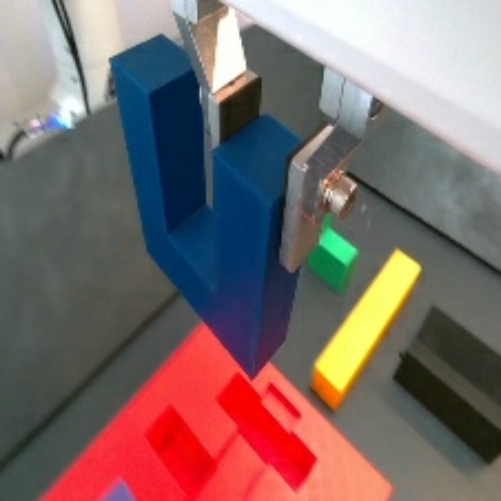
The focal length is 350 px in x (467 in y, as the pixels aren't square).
What's the end-to-end length of the yellow bar located at 349,349?
20.0 centimeters
Tell me how far into the scene the red board located at 225,468 sits, measured from the camera.
33.3 centimeters
Checking: how far is the yellow bar located at 349,349 from my camera right now?
40.9 centimeters
